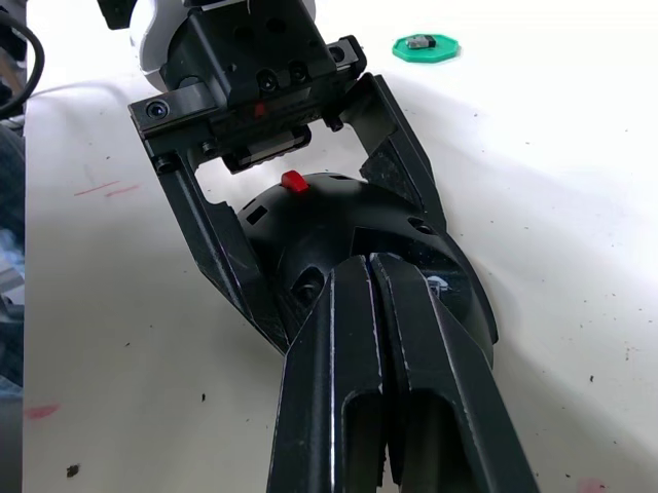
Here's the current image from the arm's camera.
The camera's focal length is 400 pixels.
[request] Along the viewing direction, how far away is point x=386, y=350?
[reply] 6.4 cm.
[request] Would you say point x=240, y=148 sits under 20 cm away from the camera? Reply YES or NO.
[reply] YES.
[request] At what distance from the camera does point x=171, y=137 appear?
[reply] 11.9 cm.
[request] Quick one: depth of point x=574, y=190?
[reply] 16.9 cm.
